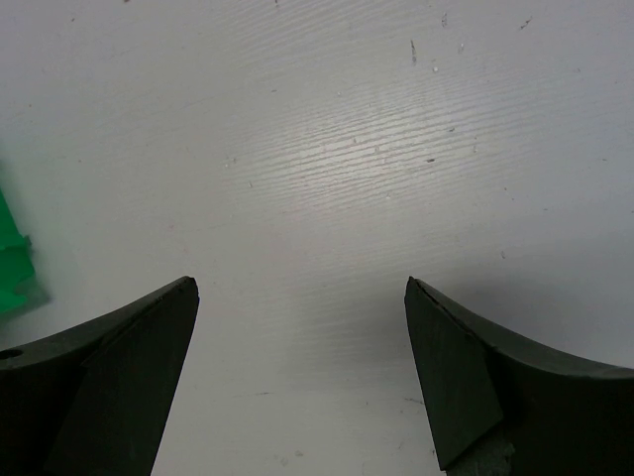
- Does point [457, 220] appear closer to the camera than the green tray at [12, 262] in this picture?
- Yes
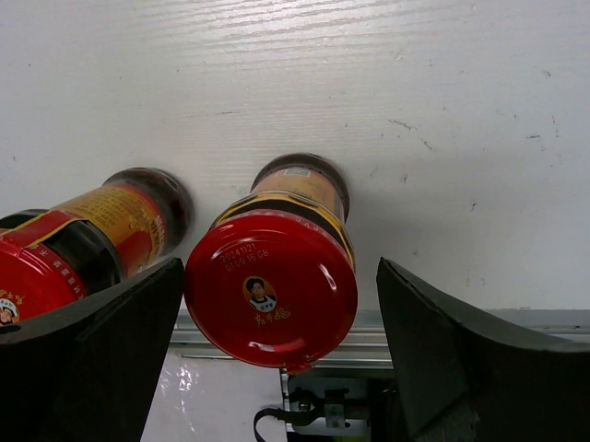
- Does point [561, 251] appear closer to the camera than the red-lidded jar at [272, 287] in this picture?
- No
